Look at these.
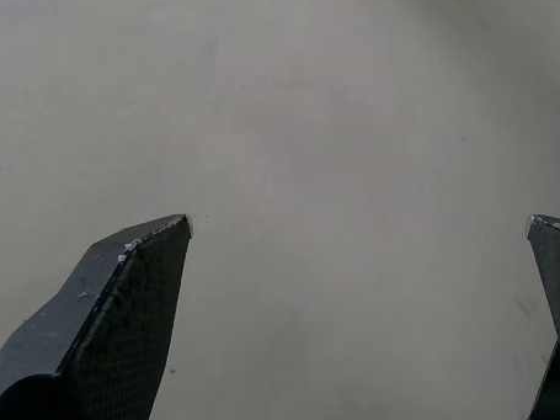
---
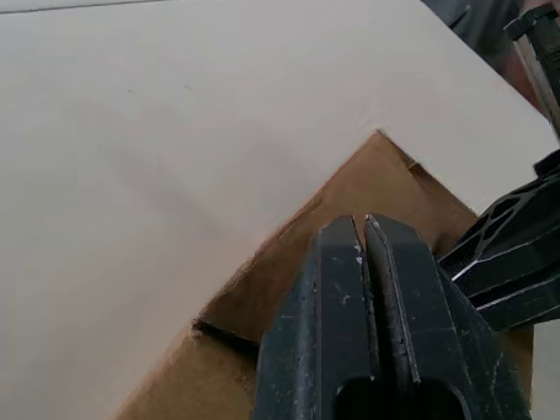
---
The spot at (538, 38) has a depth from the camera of 132 millimetres.
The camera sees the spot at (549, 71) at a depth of 133 millimetres.
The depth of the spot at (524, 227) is 108 millimetres.
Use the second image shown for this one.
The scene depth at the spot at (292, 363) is 62 millimetres.
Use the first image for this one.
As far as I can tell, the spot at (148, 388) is 81 millimetres from the camera.
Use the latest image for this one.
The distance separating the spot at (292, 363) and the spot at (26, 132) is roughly 133 millimetres.
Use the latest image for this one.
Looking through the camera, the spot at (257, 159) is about 206 millimetres away.
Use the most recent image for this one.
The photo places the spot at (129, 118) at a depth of 184 millimetres.
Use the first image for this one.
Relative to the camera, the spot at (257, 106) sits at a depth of 141 millimetres.
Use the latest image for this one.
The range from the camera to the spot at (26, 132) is 158 millimetres.
